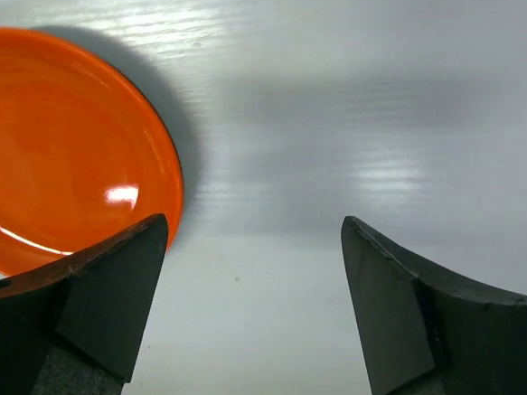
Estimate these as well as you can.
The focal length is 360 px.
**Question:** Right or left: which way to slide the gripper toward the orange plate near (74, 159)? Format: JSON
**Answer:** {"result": "left"}

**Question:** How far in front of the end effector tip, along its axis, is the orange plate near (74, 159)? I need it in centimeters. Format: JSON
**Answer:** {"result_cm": 5.8}

